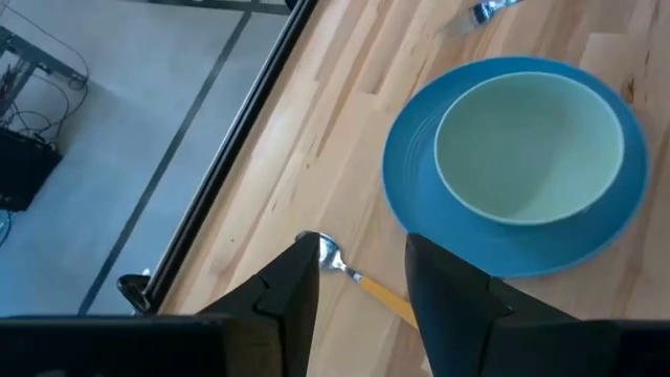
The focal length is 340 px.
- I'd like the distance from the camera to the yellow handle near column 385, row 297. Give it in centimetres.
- 37.5 centimetres
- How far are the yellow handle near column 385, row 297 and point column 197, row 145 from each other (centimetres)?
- 183.7 centimetres
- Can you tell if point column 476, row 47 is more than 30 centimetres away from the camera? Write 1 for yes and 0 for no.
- 1
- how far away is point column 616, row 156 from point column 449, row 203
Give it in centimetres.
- 15.5 centimetres
